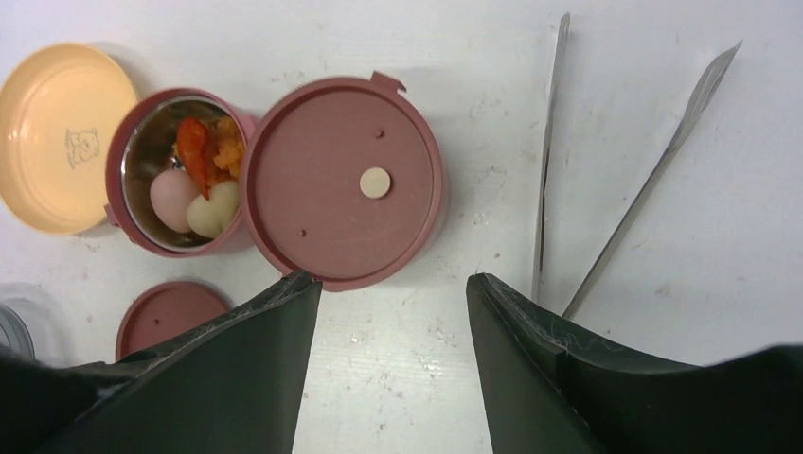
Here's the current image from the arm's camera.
### If the picture were flipped upside down, would the pinkish egg at pixel (174,191) be below the maroon lid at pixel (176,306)?
a. yes b. no
a.

### Which image direction, right or left, takes a centred tool away from the maroon lid?
a. right b. left
a.

### Which side of the image centre is crowded by the maroon lid, left or right?
a. right b. left
b.

